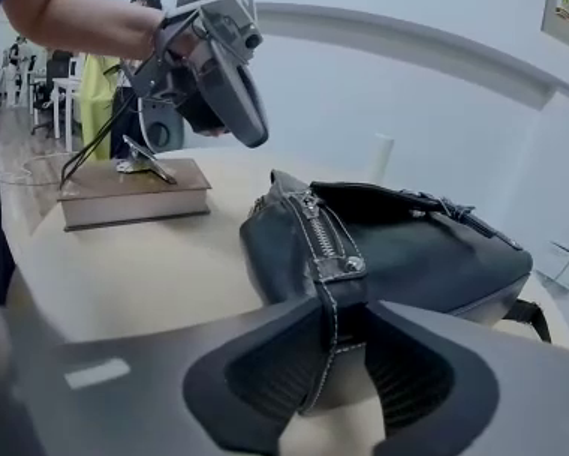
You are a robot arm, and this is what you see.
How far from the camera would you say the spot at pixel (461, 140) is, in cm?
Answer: It's 85.2cm away.
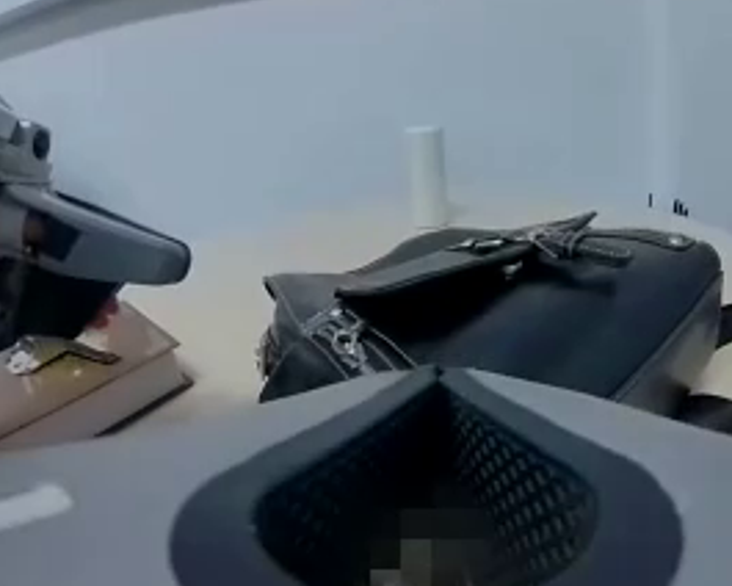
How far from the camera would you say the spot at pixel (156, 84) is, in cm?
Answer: It's 127.9cm away.
